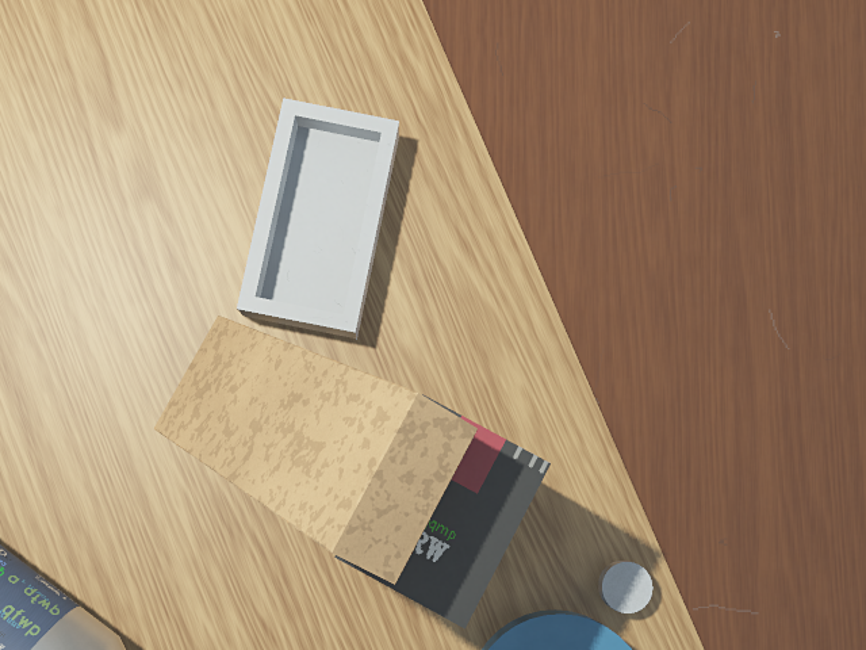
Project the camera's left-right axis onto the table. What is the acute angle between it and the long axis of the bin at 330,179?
Approximately 79 deg.
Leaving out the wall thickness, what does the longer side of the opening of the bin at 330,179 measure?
Approximately 3.0 inches.
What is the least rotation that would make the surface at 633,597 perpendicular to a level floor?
Approximately 90 deg.
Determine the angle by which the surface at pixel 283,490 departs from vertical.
Approximately 33 deg.
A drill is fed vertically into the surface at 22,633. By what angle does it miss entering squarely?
Approximately 34 deg.
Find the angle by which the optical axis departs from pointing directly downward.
Approximately 8 deg.
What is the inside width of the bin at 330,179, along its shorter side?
Approximately 1.4 inches.
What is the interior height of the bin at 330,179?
Approximately 0.6 inches.
